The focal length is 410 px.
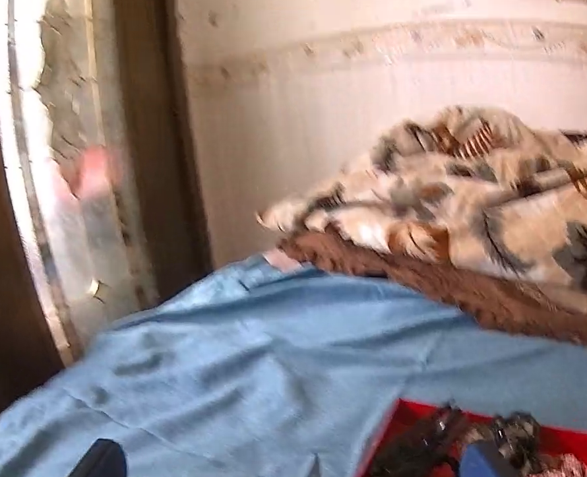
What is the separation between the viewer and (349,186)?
2.781ft

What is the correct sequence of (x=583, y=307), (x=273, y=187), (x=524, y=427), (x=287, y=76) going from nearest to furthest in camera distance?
(x=524, y=427) < (x=583, y=307) < (x=287, y=76) < (x=273, y=187)

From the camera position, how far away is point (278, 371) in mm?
497

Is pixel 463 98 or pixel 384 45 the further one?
pixel 384 45

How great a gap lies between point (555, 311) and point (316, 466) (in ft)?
1.471

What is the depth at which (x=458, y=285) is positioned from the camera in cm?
63.6

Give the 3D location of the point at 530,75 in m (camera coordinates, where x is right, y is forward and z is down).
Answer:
(0.522, 0.759, -0.400)

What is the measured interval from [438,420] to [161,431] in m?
0.300

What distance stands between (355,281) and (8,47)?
36.94 inches

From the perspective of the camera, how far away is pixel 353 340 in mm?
561

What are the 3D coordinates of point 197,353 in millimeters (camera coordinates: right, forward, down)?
(-141, 563, 164)

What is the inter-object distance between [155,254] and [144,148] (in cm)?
31.2

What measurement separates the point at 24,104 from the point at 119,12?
399mm

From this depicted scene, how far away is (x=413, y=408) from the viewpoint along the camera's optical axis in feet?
1.252

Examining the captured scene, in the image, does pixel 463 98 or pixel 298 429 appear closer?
pixel 298 429

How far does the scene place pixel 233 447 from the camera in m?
0.376

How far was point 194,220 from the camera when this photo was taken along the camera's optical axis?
4.133 feet

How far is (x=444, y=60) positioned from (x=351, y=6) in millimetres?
283

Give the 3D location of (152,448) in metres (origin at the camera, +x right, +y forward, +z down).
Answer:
(-0.154, 0.373, 0.219)

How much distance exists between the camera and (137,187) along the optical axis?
107.5 centimetres

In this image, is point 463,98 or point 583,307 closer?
point 583,307

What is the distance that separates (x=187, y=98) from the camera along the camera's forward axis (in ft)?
3.917

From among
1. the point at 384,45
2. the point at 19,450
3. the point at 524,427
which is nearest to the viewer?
the point at 524,427
